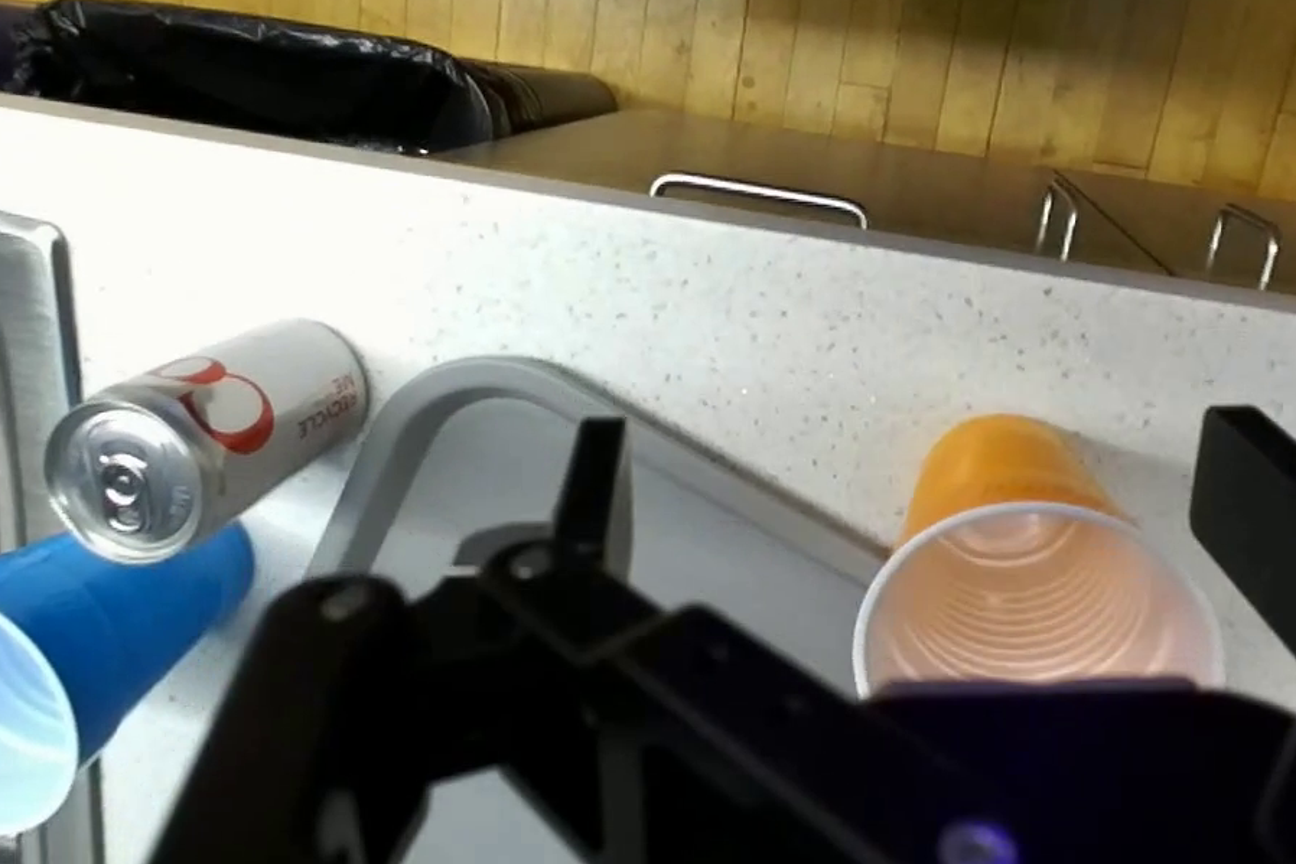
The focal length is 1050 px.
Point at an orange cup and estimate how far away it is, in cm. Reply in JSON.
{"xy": [1029, 594], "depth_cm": 36.3}
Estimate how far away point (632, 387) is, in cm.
39.7
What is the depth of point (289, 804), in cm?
8.0
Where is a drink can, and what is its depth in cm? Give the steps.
Location: (189, 436)
Endpoints: (60, 515), (352, 352)
Size in the image = sqrt((352 - 60)^2 + (515 - 352)^2) = 334 px
True size ≈ 11.1 cm
Depth = focal length * true size / size in the image = 1050 * 11.1 / 334 = 34.9 cm
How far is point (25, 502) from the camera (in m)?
0.465
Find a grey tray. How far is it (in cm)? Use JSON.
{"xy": [458, 472], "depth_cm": 41.8}
